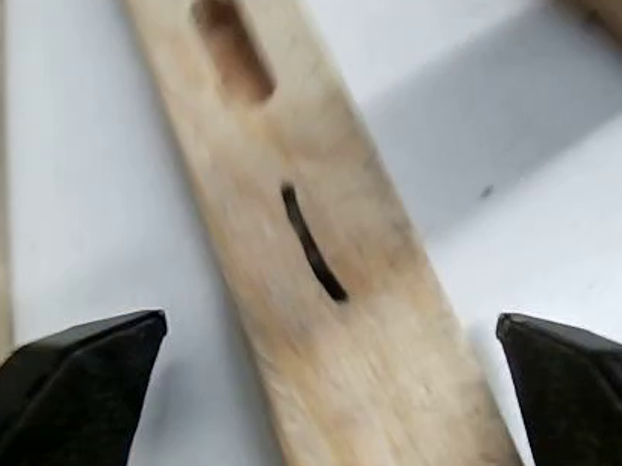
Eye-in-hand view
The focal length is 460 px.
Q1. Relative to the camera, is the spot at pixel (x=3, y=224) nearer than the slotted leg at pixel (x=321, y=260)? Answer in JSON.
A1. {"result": false}

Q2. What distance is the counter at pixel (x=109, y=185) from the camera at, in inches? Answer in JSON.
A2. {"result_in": 5}

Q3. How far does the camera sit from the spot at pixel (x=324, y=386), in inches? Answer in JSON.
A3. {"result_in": 3}

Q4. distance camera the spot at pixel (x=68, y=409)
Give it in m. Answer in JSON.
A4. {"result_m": 0.06}

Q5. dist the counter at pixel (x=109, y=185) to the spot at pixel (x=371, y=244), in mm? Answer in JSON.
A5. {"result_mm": 71}

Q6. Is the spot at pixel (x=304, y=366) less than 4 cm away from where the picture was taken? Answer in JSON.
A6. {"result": false}

